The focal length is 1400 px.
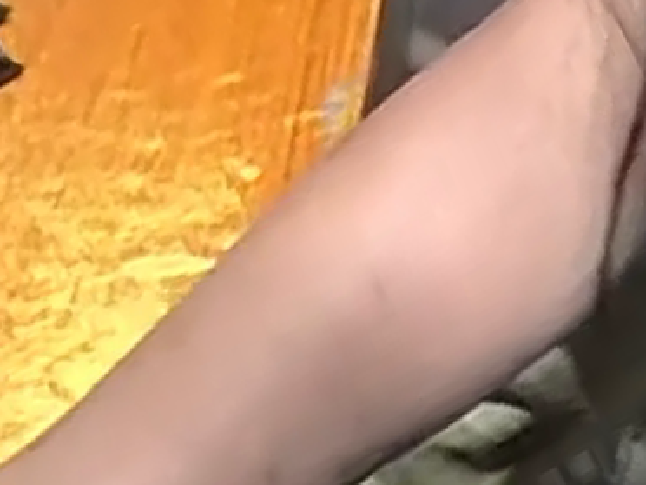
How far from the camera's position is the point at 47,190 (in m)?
0.468

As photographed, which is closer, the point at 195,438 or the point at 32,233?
the point at 195,438

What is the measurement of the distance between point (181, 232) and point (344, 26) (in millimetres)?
138

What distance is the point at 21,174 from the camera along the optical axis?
47.3cm

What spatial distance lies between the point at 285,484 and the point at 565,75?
126 mm

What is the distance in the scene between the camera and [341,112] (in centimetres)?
51.0

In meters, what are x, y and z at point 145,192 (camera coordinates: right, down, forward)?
(-0.060, -0.017, 0.470)

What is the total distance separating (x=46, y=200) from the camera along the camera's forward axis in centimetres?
46.3

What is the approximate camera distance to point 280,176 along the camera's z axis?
1.597ft

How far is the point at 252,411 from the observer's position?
0.286 m

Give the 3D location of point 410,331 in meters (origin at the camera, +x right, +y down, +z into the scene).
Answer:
(0.019, 0.019, 0.310)

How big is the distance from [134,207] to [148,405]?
182 millimetres

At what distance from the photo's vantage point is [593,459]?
1.926 ft

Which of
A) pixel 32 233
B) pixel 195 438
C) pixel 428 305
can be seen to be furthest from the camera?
pixel 32 233

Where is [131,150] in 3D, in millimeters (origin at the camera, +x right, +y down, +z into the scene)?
(-67, -32, 487)

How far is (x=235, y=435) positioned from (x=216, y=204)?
0.194 m

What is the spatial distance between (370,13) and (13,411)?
24.9cm

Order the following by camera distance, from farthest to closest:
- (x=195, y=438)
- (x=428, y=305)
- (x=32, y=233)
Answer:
(x=32, y=233) → (x=428, y=305) → (x=195, y=438)

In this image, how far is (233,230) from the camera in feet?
1.500

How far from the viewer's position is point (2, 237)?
448mm

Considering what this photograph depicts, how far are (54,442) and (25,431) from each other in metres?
0.106
